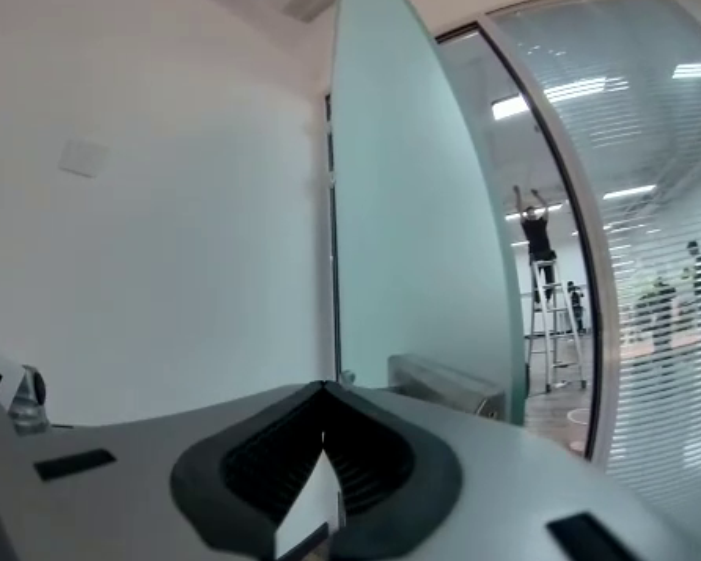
**Question:** Estimate the distance between the camera and the surface at (291, 242). Measure in metres. Round it.
**Answer:** 0.90

**Question:** Tell me the distance between the camera and the surface at (227, 181). Measure in metres. Round it.
**Answer:** 0.67

**Question:** Not the pixel distance, the real one: how far is the surface at (289, 315) from the surface at (151, 197) in metres? Round it.
**Answer:** 0.59

**Question:** For this photo, is the surface at (313, 247) or the surface at (151, 197) closer to the camera?
**Answer:** surface at (151, 197)

**Question:** What depth would a depth sensor at the camera report for the surface at (117, 357) in metres? Round it.
**Answer:** 0.37

**Question:** Kindly provide the distance between the surface at (291, 242) and the surface at (271, 99). Measure in metres. Round it.
**Answer:** 0.69

